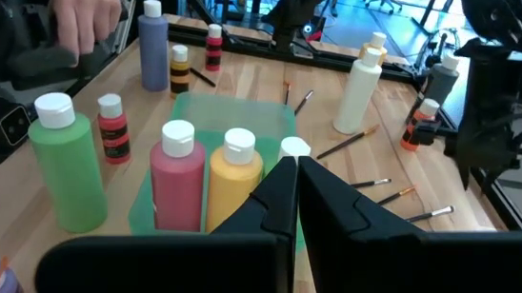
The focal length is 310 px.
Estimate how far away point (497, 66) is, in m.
0.364
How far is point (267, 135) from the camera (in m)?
0.539
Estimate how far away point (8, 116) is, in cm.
40.3
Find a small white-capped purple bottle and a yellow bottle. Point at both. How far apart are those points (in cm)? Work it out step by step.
Small white-capped purple bottle: pixel (151, 21), depth ~ 52.1 cm
Yellow bottle: pixel (235, 161), depth ~ 27.4 cm
Difference in the image plane ~ 26.5 cm
Depth difference = 52.1 - 27.4 = 24.7 cm
Total distance = sqrt(difference in the image plane**2 + depth difference**2) = sqrt(26.5**2 + 24.7**2) = 36.2 cm
